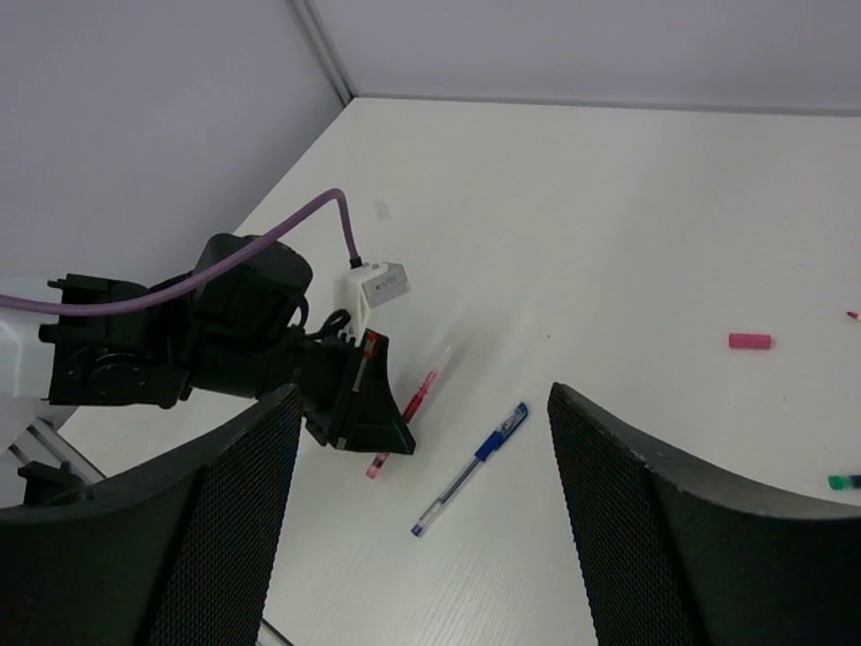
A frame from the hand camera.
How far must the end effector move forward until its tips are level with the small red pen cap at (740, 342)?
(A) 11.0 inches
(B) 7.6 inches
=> (B) 7.6 inches
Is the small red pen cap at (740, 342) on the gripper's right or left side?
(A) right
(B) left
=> (A) right
